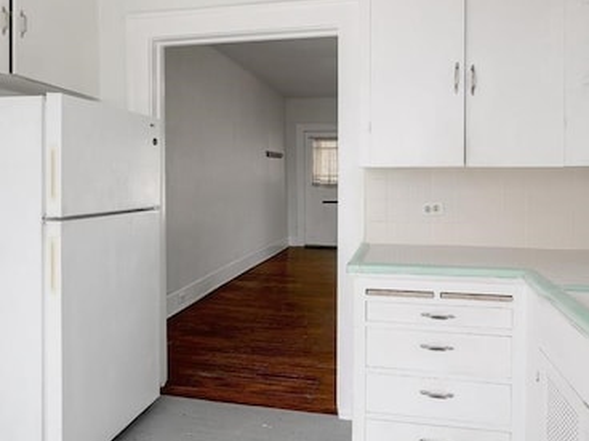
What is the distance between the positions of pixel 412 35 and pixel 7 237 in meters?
1.77

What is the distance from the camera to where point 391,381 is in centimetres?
180

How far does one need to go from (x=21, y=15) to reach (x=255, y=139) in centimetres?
449

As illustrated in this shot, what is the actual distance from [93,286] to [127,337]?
1.31ft

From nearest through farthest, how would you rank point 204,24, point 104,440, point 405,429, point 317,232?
point 405,429, point 104,440, point 204,24, point 317,232

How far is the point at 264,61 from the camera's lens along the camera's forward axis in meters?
5.59

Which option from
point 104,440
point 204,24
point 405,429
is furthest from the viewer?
point 204,24

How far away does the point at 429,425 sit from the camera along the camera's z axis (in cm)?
176

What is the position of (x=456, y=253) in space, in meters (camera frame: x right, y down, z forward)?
(0.73, 0.15, 2.10)

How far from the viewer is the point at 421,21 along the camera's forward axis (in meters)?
1.90

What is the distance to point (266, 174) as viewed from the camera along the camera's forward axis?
7.20m

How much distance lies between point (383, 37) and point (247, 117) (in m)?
4.39

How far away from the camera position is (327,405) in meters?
2.64

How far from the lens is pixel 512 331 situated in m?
1.67

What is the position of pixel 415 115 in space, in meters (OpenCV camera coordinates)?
(0.51, -0.44, 1.94)

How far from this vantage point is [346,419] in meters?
2.48

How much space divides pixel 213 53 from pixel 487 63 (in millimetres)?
3645

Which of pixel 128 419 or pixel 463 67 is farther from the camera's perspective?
pixel 128 419

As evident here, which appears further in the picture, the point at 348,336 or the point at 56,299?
the point at 348,336

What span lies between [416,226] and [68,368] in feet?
5.39

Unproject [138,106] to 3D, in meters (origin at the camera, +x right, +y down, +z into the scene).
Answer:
(-0.87, -0.64, 2.68)

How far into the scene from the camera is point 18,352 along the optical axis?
6.14 feet
